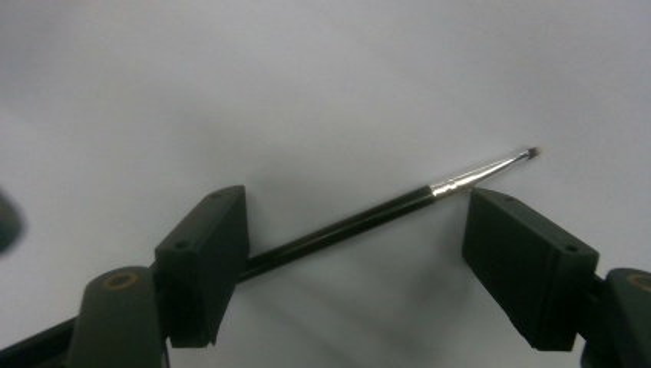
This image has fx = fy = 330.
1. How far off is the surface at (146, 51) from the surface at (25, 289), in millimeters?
88 mm
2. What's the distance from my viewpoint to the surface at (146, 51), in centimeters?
10 cm
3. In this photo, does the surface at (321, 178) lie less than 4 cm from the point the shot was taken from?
Nope
